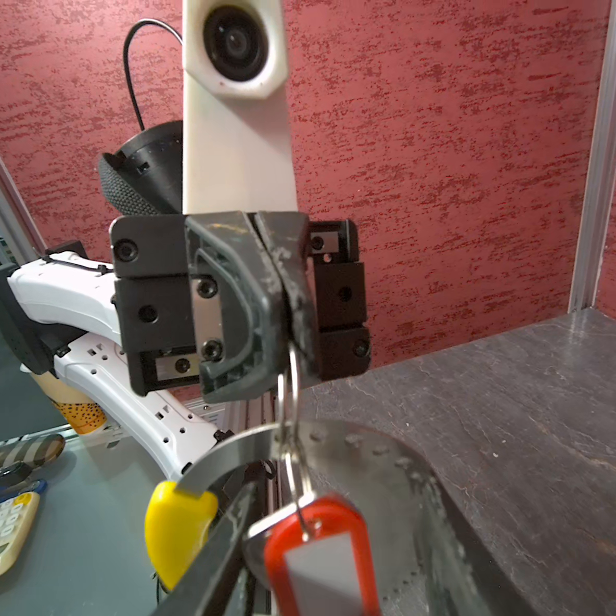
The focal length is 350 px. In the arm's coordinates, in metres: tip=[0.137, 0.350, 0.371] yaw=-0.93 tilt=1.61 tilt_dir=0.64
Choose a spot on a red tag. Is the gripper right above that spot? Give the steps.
Red tag: pixel (317, 567)
Spot straight below the gripper: (331, 503)
Gap right in the image ≈ -0.001 m
Gap up in the image ≈ -0.020 m
Image right, in the arm's axes = (cos(yaw), sin(yaw)) = (cos(-0.93), sin(-0.93)) = (0.598, -0.802)
Image up, in the arm's axes = (-sin(yaw), cos(yaw)) = (0.802, 0.598)
Move = gap right * image right + gap up * image up = -0.001 * (0.598, -0.802) + (-0.020) * (0.802, 0.598) = (-0.017, -0.011) m
New position = tip + move = (0.137, 0.350) + (-0.017, -0.011) = (0.120, 0.339) m
Distance to move = sqrt((-0.017)^2 + (-0.011)^2) = 0.02025 m
Lined up (within 0.02 m)? 0.02025 >= 0.02, so no
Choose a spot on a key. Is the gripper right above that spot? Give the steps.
Key: pixel (256, 545)
Spot straight below the gripper: (331, 503)
Gap right in the image ≈ -0.015 m
Gap up in the image ≈ -0.016 m
Image right, in the arm's axes = (cos(yaw), sin(yaw)) = (cos(-0.93), sin(-0.93)) = (0.598, -0.802)
Image up, in the arm's axes = (-sin(yaw), cos(yaw)) = (0.802, 0.598)
Move = gap right * image right + gap up * image up = -0.015 * (0.598, -0.802) + (-0.016) * (0.802, 0.598) = (-0.022, 0.002) m
New position = tip + move = (0.137, 0.350) + (-0.022, 0.002) = (0.115, 0.352) m
Distance to move = sqrt((-0.022)^2 + 0.002^2) = 0.022 m
Lined up (within 0.02 m)? 0.022 >= 0.02, so no
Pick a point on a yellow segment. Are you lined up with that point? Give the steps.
Yellow segment: pixel (177, 529)
Spot straight below the gripper: (331, 503)
Gap right in the image ≈ -0.047 m
Gap up in the image ≈ 0.004 m
Image right, in the arm's axes = (cos(yaw), sin(yaw)) = (cos(-0.93), sin(-0.93)) = (0.598, -0.802)
Image up, in the arm's axes = (-sin(yaw), cos(yaw)) = (0.802, 0.598)
Move = gap right * image right + gap up * image up = -0.047 * (0.598, -0.802) + 0.004 * (0.802, 0.598) = (-0.025, 0.040) m
New position = tip + move = (0.137, 0.350) + (-0.025, 0.040) = (0.112, 0.390) m
Distance to move = sqrt((-0.025)^2 + 0.040^2) = 0.047 m
Lined up (within 0.02 m)? 0.047 >= 0.02, so no
